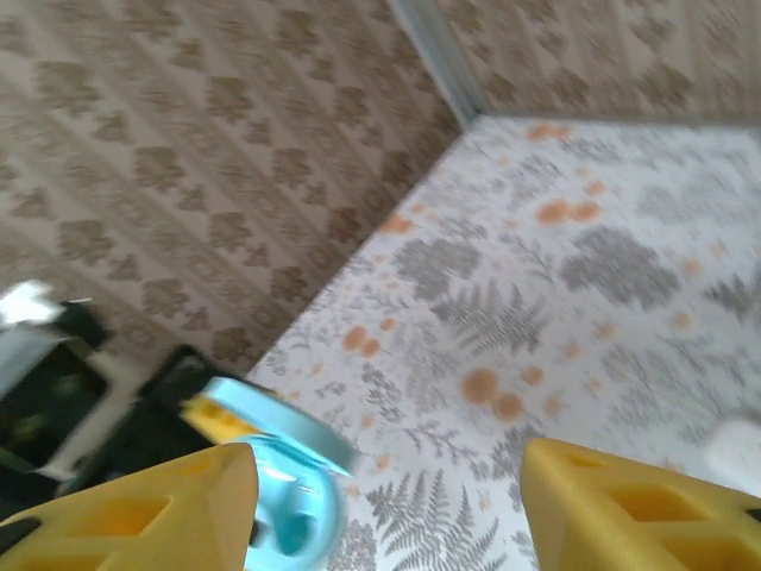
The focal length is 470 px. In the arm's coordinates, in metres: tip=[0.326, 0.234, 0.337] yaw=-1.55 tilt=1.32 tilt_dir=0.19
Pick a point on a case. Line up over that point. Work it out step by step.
Case: pixel (285, 504)
Going straight down, the gripper lands: below the image
Gap right in the image ≈ -0.072 m
Gap up in the image ≈ 0.023 m
Image right, in the arm's axes = (cos(yaw), sin(yaw)) = (cos(-1.55), sin(-1.55)) = (0.021, -1.000)
Image up, in the arm's axes = (-sin(yaw), cos(yaw)) = (1.000, 0.021)
Move = gap right × image right + gap up × image up = -0.072 × (0.021, -1.000) + 0.023 × (1.000, 0.021) = (0.021, 0.072) m
New position = tip + move = (0.326, 0.234) + (0.021, 0.072) = (0.347, 0.306) m
Length of the move = √(0.021² + 0.072²) = 0.075 m
Lined up before moving (within 0.02 m)? 0.075 ≥ 0.02, so no
